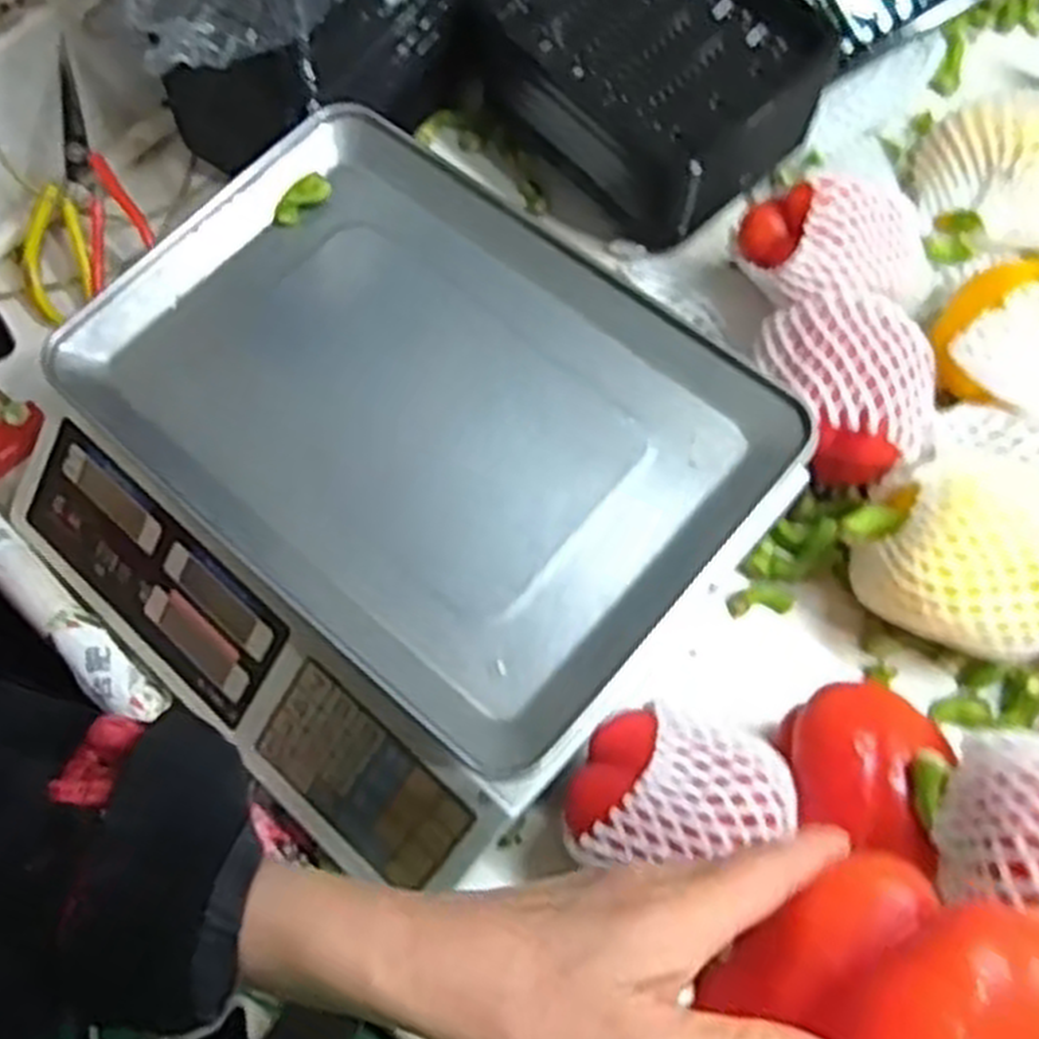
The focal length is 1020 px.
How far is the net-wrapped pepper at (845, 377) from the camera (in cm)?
56.6
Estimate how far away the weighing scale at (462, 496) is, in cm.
55.1
